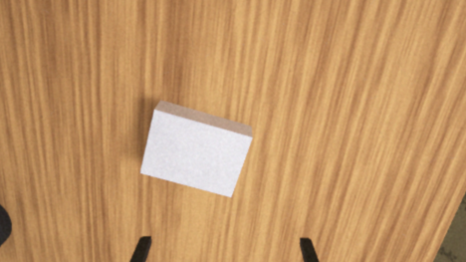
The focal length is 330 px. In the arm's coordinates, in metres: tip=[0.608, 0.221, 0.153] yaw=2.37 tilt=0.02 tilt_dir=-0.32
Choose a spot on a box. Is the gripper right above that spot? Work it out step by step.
Box: pixel (195, 148)
Where the gripper would land: (234, 94)
Gap right in the picture ≈ -0.040 m
Gap up in the picture ≈ -0.050 m
Picture right, in the arm's axes = (cos(yaw), sin(yaw)) = (cos(2.37), sin(2.37)) = (-0.717, 0.697)
Picture up, in the arm's axes = (-sin(yaw), cos(yaw)) = (-0.697, -0.717)
Move = gap right × picture right + gap up × picture up = -0.040 × (-0.717, 0.697) + (-0.050) × (-0.697, -0.717) = (0.064, 0.008) m
Goal = tip + move = (0.608, 0.221) + (0.064, 0.008) = (0.672, 0.229) m
Distance to move = √(0.064² + 0.008²) = 0.064 m
Lined up (within 0.02 m)? 0.064 ≥ 0.02, so no
